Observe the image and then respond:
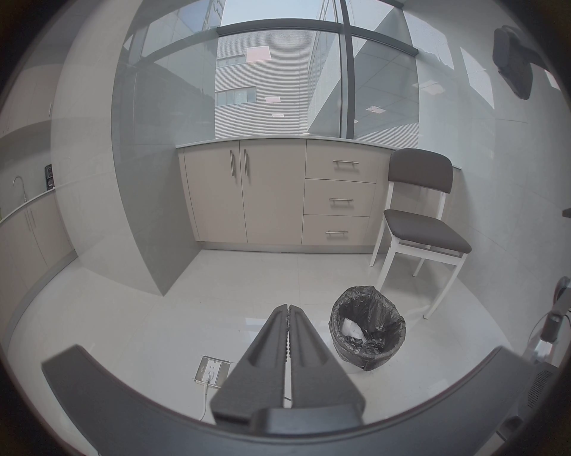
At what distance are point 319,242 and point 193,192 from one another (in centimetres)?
90.4

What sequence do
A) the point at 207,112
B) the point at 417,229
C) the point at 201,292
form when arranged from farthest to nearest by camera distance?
the point at 207,112 → the point at 201,292 → the point at 417,229

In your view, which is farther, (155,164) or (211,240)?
(211,240)

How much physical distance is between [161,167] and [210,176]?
290mm

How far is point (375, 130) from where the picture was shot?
1.110 m

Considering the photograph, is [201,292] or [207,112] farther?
[207,112]

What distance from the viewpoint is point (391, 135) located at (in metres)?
1.112

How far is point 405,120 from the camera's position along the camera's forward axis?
1.026m

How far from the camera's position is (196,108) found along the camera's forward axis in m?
0.839

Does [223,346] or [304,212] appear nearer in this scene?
[223,346]

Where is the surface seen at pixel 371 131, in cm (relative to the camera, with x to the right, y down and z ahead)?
(77.5, -86.1, 112.0)

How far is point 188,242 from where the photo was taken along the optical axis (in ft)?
3.189

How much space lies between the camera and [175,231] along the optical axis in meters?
0.834

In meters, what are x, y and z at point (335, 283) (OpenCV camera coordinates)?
(0.305, 0.334, 0.863)

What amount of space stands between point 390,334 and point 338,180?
0.784 metres

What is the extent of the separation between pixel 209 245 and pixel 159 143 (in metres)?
0.804

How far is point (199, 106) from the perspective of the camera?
0.874m

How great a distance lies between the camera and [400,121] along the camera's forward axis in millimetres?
1038

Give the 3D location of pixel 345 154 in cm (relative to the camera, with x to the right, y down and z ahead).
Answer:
(33.9, -41.2, 78.0)

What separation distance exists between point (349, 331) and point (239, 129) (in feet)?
5.117

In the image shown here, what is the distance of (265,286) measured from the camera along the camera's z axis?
2.758 ft

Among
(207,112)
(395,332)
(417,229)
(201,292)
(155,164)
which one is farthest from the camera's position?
(207,112)

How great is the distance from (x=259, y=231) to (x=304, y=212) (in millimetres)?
319
